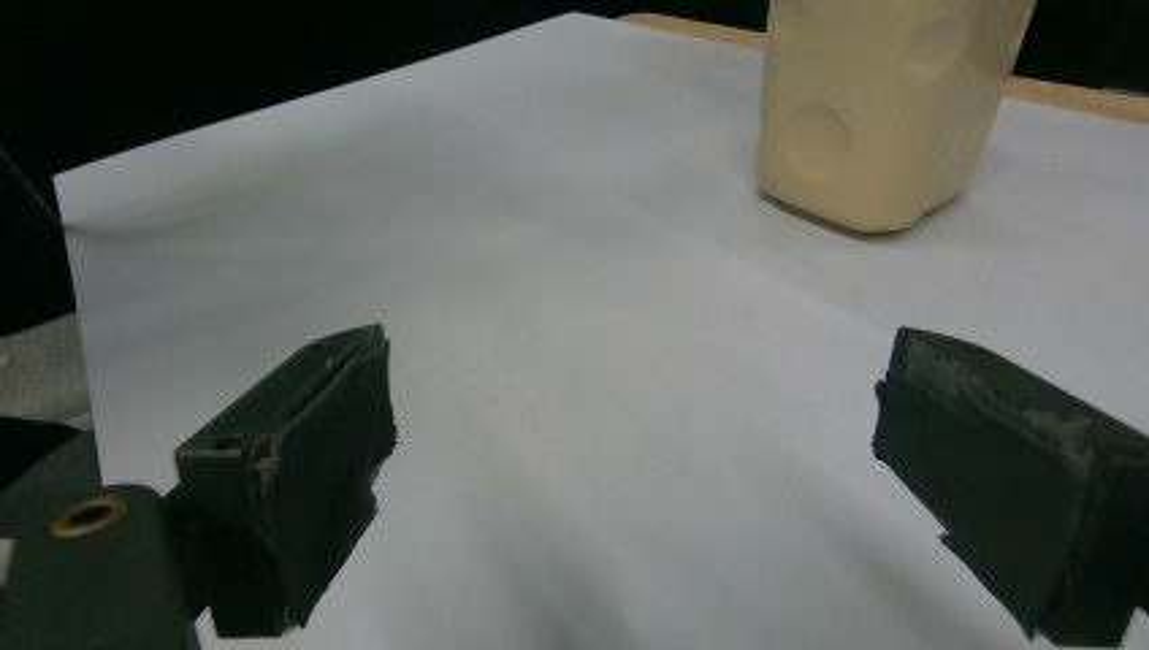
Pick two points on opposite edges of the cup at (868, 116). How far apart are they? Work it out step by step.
Physical size ≈ 10.0 cm
Edge pixels: (762, 116), (995, 116)
Size in the image = 995 - 762 = 233 px
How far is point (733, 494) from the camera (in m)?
0.18
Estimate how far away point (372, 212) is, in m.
0.34
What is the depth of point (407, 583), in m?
0.17
